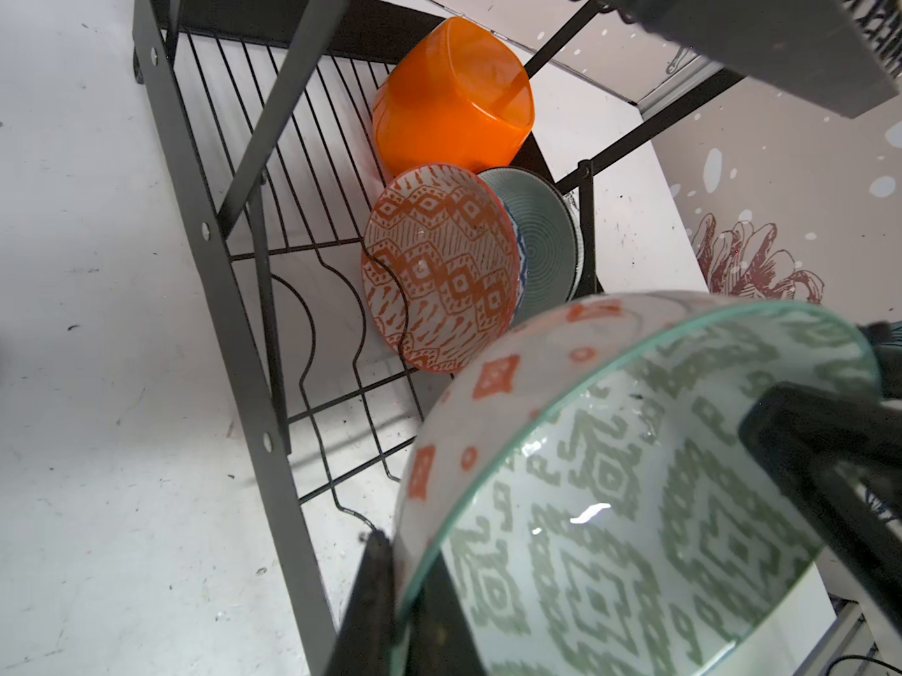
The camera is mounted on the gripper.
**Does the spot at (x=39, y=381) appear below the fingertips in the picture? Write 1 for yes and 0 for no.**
0.

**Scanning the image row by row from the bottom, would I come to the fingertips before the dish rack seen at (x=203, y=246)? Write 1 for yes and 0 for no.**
1.

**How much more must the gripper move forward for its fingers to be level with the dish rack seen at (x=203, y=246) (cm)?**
The dish rack seen at (x=203, y=246) is 14.2 cm ahead.

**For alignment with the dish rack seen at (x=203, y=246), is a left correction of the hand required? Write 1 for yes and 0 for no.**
1

